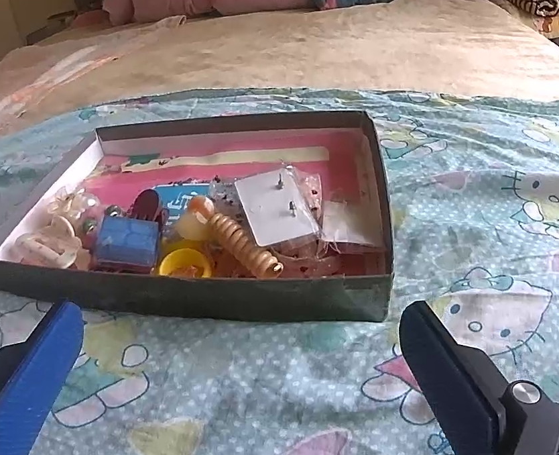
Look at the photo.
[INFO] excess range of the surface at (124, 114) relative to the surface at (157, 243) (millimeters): 265
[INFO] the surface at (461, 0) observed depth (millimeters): 1106
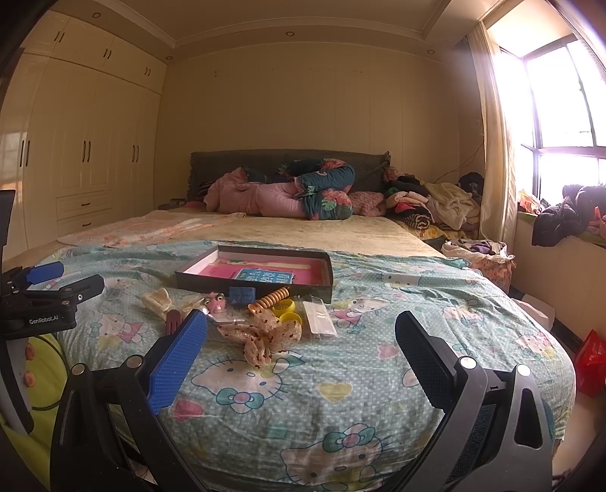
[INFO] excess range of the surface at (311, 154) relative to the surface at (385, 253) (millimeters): 1511
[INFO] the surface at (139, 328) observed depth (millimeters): 277
